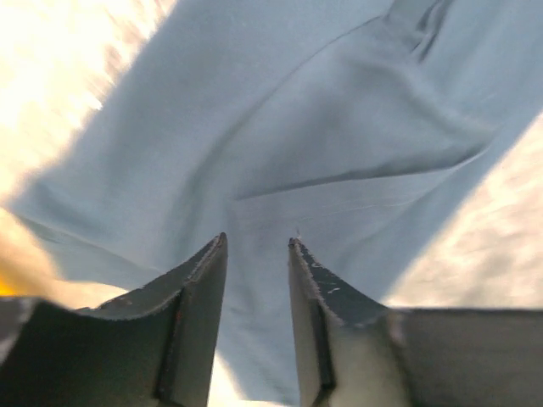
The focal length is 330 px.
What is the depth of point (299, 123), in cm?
23.4
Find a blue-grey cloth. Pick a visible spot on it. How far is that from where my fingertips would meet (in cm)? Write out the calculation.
Where the fingertips would meet: pixel (257, 245), depth ≈ 14.9 cm
Blue-grey cloth: pixel (338, 122), depth ≈ 23.5 cm
Ahead = object depth - fingertip depth = 23.5 - 14.9 = 8.6 cm
Right of the fingertips ≈ 5.4 cm
Down from the fingertips ≈ -7.7 cm
Total distance = √(ahead² + right² + down²) = √(8.6² + 5.4² + (-7.7)²) = 12.7 cm
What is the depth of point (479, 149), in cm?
24.1
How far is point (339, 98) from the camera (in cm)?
23.3
